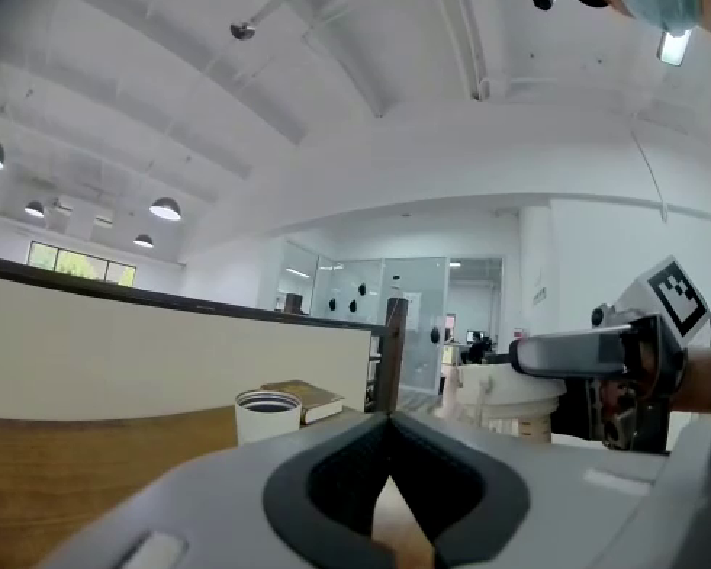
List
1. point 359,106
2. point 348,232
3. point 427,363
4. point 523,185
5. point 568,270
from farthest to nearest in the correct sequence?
point 348,232, point 427,363, point 359,106, point 523,185, point 568,270

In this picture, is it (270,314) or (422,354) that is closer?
(270,314)

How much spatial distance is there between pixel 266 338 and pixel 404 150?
7.518 feet

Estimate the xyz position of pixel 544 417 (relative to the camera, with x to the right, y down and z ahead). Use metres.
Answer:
(0.120, 0.085, 0.094)

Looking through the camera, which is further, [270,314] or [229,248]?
[229,248]

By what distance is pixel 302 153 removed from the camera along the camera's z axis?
318.4cm

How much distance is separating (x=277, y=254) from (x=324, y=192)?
4.851 feet

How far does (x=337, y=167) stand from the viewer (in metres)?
2.615

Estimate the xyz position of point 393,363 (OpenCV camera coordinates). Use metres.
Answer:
(0.304, 0.646, 1.688)

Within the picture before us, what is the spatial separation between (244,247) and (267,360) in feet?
11.227

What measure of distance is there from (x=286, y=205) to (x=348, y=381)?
271.0cm

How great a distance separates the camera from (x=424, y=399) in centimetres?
282.1

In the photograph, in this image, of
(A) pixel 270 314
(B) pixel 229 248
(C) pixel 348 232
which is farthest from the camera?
(C) pixel 348 232

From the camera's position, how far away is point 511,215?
2.991m

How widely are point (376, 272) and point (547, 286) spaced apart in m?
3.094

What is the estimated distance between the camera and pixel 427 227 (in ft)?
12.293

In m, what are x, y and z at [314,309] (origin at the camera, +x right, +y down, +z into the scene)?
(-0.834, 0.500, 4.384)

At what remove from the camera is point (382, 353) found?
1.573 metres

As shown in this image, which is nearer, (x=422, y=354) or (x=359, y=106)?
(x=359, y=106)

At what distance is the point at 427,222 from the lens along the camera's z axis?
3756 millimetres

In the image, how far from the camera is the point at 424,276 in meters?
3.700

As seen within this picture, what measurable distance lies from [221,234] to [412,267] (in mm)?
3757

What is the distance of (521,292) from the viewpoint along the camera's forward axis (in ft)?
8.404
